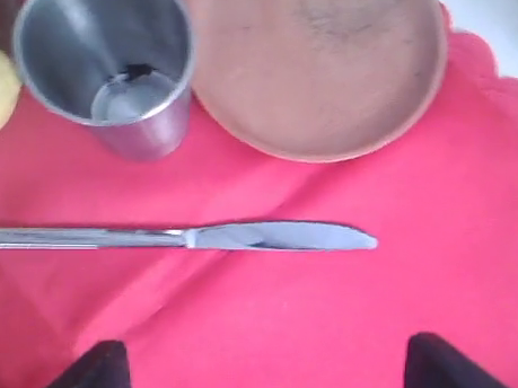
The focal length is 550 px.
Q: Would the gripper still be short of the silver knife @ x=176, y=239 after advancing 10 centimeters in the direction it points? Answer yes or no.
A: Yes
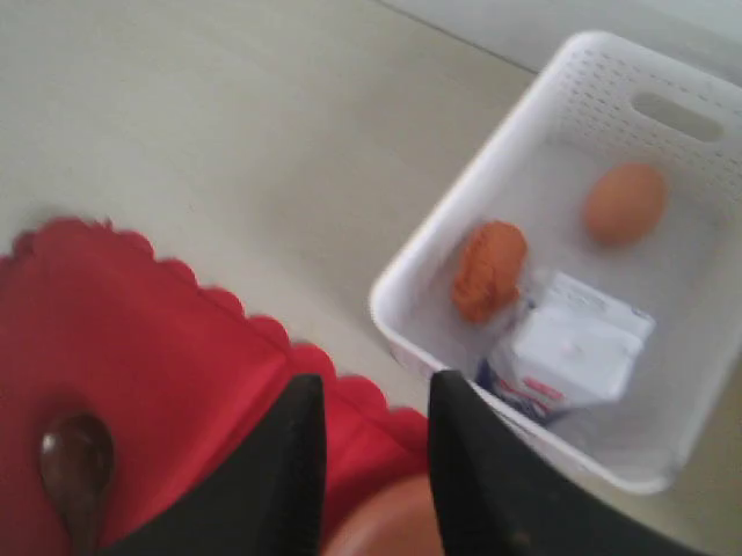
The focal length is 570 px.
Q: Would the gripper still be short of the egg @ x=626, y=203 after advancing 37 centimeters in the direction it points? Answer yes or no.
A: No
